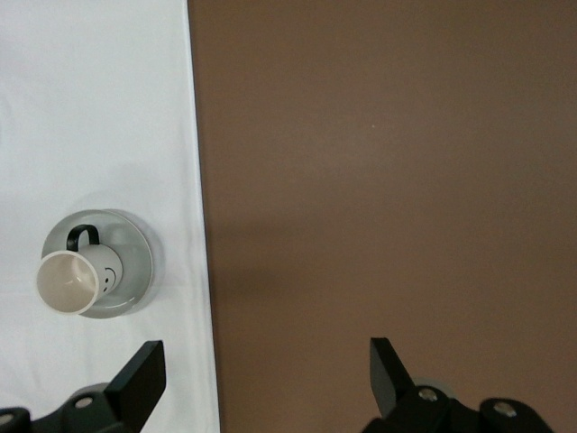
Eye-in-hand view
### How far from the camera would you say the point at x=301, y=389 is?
Its depth is about 60.8 cm.

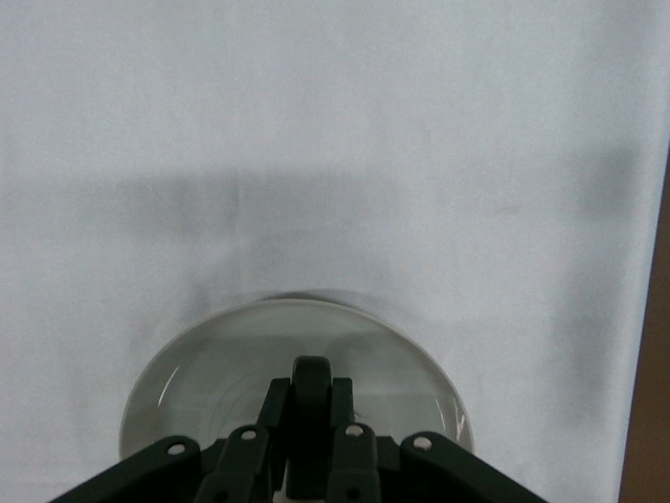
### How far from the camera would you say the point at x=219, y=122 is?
Its depth is about 19.2 cm.

